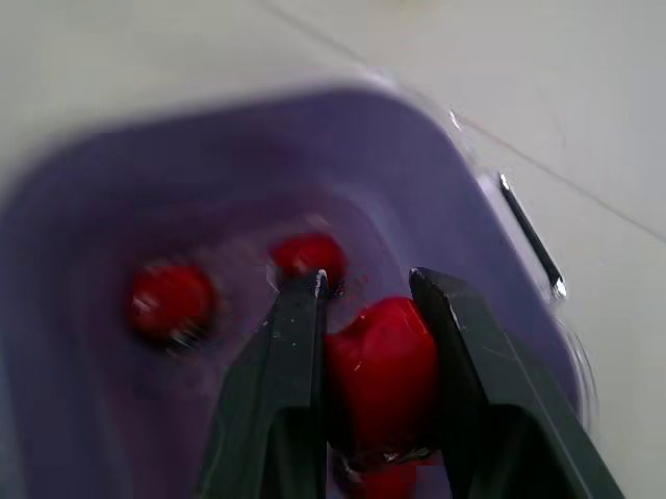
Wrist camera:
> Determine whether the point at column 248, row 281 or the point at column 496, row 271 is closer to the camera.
The point at column 496, row 271, it seems.
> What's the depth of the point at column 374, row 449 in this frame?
Somewhere near 6.8 cm.
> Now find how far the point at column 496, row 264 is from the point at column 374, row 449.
roughly 9.4 cm
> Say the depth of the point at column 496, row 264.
Depth: 14.2 cm.
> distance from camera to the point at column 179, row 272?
That's 15.6 cm.
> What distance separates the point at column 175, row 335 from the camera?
15.1 cm, roughly.
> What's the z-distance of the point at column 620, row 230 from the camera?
I'd estimate 25.1 cm.
